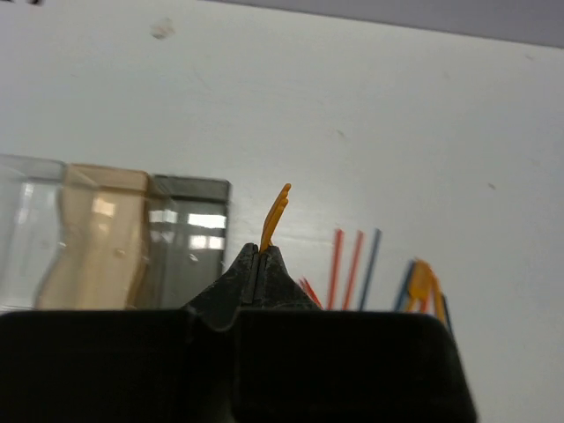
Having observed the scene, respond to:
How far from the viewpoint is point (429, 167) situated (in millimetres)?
436

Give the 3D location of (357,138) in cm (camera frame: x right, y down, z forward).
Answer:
(10.3, -9.6, 43.5)

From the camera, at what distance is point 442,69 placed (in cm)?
46.4

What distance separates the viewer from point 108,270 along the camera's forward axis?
381 millimetres

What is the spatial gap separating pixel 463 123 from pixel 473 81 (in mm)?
66

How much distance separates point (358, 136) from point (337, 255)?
15.3cm

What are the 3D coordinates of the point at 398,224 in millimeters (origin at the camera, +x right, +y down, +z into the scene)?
(150, 11, 420)

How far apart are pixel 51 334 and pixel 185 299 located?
1.200 feet

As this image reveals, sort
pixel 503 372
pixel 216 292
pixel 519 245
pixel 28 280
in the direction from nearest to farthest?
1. pixel 216 292
2. pixel 28 280
3. pixel 503 372
4. pixel 519 245

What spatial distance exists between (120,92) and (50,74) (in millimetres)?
86

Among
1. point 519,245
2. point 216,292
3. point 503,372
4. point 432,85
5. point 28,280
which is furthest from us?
point 432,85

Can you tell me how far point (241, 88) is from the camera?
43.4 cm

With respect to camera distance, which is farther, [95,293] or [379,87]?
[379,87]

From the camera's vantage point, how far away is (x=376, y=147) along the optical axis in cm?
43.5

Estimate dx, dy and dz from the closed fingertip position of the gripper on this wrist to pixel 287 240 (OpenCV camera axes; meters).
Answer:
(0.020, 0.013, 0.256)

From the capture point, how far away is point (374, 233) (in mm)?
415

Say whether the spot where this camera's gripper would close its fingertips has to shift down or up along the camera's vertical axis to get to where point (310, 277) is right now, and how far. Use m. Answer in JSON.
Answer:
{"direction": "down", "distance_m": 0.055}

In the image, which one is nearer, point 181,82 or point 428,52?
point 181,82

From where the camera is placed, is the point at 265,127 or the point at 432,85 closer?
the point at 265,127

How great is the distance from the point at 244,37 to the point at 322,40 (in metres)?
0.102

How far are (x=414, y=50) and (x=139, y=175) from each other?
1.288 ft

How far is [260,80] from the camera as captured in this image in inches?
17.25

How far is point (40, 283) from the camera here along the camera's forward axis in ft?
1.224

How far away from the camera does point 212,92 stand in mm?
430

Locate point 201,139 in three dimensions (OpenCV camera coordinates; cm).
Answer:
(-8.9, -9.1, 41.8)

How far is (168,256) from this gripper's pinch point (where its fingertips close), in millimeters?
265

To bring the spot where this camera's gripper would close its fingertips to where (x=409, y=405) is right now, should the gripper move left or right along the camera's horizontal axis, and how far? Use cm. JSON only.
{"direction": "right", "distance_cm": 1.7}
